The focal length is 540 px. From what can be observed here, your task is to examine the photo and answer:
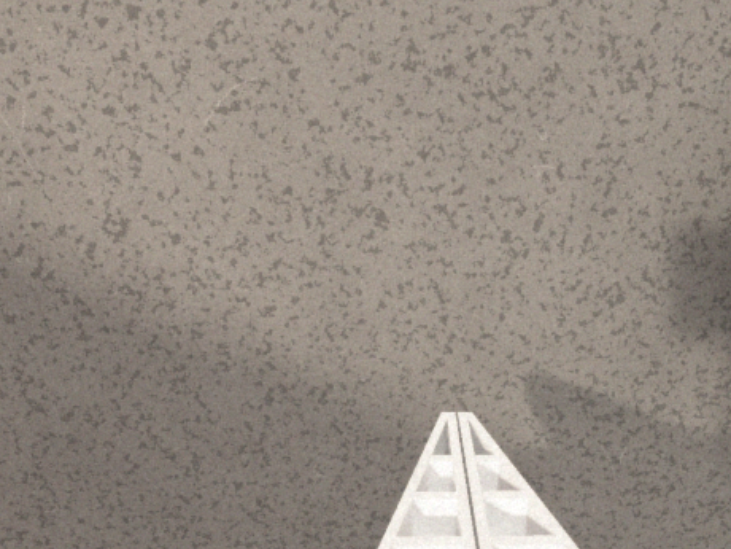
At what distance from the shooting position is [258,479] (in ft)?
0.660

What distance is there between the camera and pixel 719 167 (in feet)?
0.531

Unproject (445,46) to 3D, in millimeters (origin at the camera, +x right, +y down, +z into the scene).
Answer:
(24, -67, 157)

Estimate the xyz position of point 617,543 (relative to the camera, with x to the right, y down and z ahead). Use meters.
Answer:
(0.098, 0.104, 0.202)

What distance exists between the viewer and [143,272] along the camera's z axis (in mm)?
181

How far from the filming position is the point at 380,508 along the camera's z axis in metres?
0.203

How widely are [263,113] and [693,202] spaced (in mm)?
138

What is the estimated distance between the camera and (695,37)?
0.152 meters

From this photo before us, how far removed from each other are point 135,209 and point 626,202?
0.155 metres

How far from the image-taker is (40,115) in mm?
169

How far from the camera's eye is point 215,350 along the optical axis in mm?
188

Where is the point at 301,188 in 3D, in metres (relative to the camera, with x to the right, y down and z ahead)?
(-0.020, -0.027, 0.171)

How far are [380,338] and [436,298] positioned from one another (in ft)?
0.077

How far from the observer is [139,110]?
167mm

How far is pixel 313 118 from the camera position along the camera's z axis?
0.541 feet
